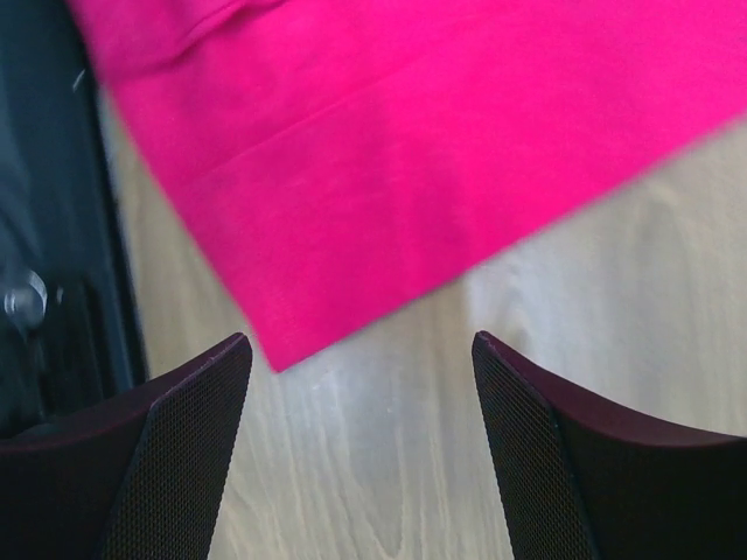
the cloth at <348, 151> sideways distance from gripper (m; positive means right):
-0.006
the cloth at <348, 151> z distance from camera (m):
0.213
